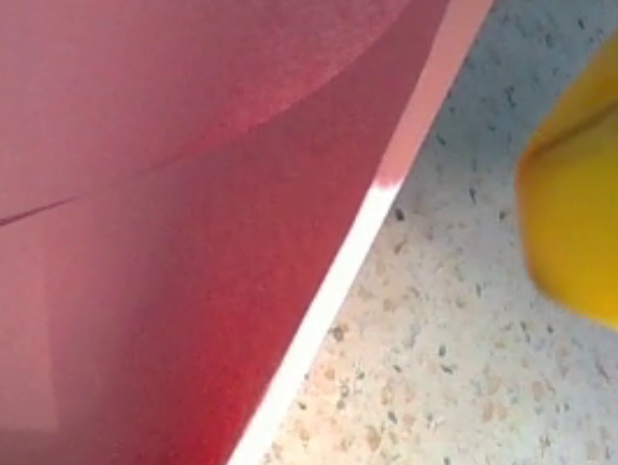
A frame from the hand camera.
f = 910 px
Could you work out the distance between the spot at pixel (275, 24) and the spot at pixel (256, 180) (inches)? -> The distance separating the spot at pixel (275, 24) and the spot at pixel (256, 180) is roughly 0.9 inches.
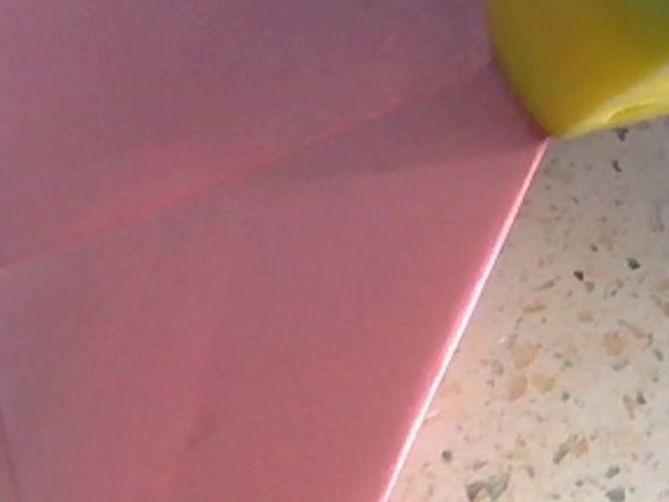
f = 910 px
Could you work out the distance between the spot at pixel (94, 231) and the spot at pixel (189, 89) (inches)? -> The distance separating the spot at pixel (94, 231) and the spot at pixel (189, 89) is roughly 1.1 inches.
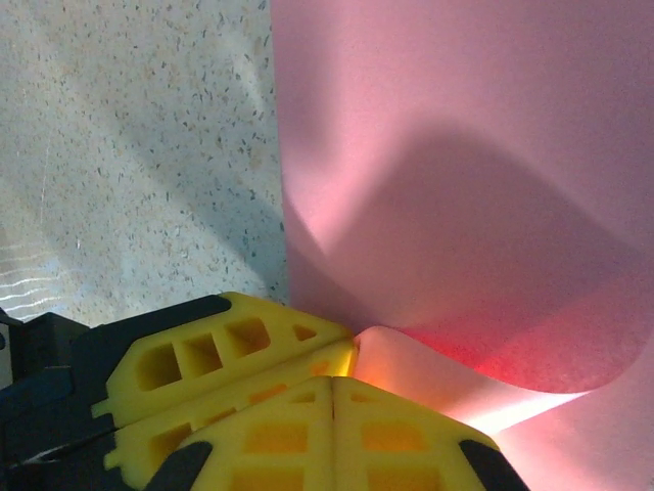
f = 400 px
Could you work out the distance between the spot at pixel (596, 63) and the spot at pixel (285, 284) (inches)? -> The distance separating the spot at pixel (596, 63) and the spot at pixel (285, 284) is roughly 4.0 inches.
